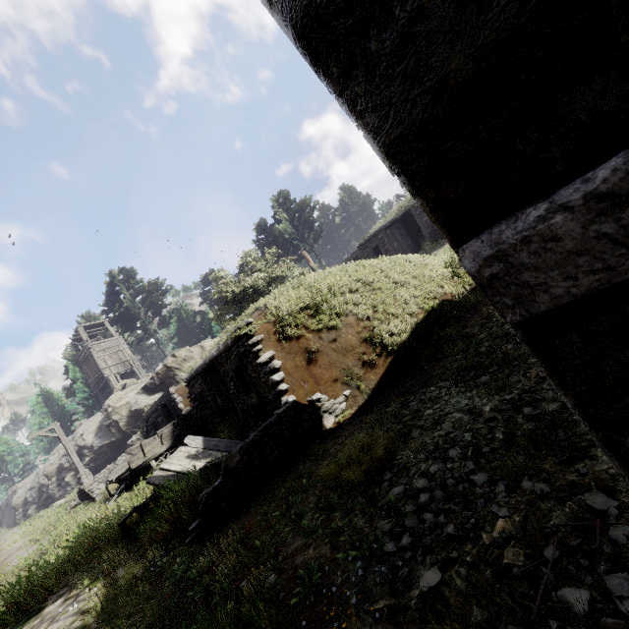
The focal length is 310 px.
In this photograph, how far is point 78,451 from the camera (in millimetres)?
25078

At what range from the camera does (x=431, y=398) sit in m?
5.36

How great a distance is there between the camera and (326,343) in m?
7.78

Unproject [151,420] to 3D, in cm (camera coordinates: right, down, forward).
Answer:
(-939, 610, 1816)

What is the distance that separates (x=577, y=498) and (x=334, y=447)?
3764 mm

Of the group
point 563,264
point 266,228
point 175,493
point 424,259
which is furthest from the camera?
point 266,228

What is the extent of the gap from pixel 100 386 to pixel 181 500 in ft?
102

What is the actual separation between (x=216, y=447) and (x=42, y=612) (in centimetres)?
385

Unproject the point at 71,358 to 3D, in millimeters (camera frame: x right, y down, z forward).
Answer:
(-29826, 5363, 38562)

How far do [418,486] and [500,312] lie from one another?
2.99m

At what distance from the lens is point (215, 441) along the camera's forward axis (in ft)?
27.0

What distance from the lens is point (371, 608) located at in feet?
7.94

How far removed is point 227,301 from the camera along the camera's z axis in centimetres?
2139

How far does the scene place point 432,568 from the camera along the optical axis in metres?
2.50

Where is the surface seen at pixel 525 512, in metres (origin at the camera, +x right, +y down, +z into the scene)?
(1.70, 1.60, 2.54)

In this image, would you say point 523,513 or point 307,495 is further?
point 307,495

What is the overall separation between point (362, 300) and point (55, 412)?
2101 inches

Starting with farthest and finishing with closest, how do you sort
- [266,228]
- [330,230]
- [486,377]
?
[330,230] → [266,228] → [486,377]

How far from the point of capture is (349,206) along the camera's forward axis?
192 feet

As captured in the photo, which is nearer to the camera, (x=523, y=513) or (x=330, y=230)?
(x=523, y=513)

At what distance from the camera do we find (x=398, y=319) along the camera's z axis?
8.45 m

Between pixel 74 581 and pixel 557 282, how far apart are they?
29.1 ft

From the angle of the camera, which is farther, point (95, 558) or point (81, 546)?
point (81, 546)
